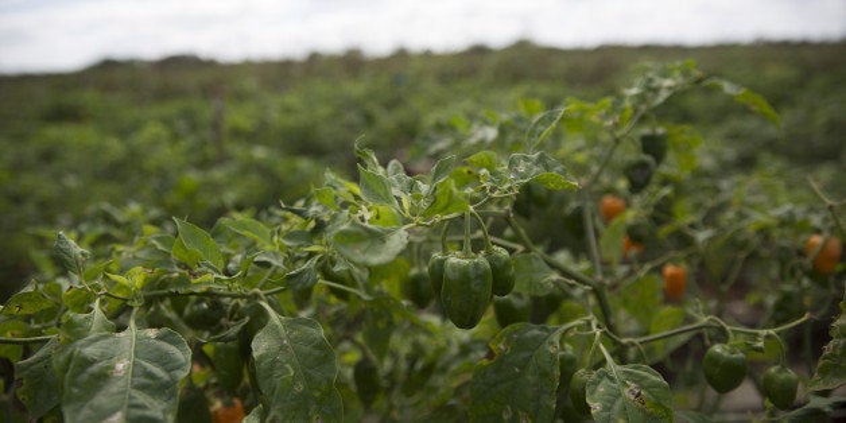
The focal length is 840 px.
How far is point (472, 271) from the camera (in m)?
0.47
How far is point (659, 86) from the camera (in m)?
0.66
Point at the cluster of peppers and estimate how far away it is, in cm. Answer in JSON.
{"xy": [470, 279], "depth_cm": 46.8}
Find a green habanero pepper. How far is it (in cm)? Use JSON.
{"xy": [466, 290], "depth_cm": 46.8}
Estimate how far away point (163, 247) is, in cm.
52.5
